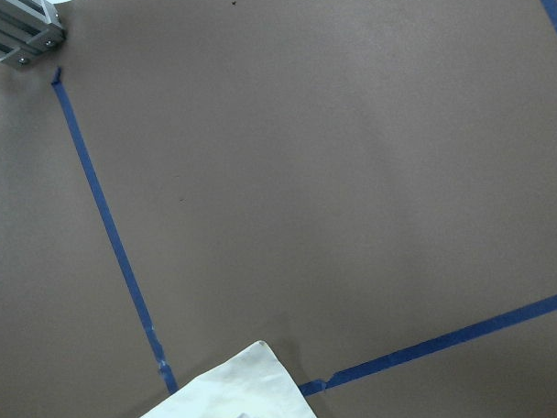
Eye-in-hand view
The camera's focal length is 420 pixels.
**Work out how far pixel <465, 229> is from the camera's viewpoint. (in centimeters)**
31.7 centimeters.

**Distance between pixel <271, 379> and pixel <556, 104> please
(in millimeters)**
They're about 302 millimeters apart.

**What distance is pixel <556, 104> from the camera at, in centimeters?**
About 30.4 centimeters from the camera.

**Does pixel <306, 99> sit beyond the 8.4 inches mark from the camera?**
yep

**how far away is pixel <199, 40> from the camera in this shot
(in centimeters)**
I'd estimate 37.3 centimeters.

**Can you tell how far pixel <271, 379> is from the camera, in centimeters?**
That's 34.6 centimeters.

